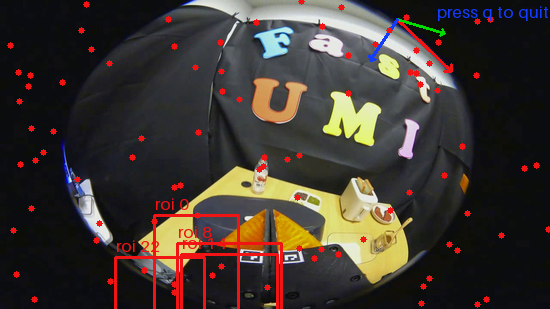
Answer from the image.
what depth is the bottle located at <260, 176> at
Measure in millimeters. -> approximately 564 mm
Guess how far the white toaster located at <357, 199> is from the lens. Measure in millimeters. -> approximately 455 mm
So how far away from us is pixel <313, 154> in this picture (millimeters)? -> approximately 766 mm
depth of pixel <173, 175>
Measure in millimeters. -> approximately 673 mm
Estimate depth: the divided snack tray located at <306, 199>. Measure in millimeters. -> approximately 600 mm
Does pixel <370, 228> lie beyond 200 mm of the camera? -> yes
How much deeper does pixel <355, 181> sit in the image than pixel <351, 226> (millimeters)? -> approximately 114 mm
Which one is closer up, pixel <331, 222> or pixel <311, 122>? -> pixel <331, 222>
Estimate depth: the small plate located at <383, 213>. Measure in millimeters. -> approximately 505 mm
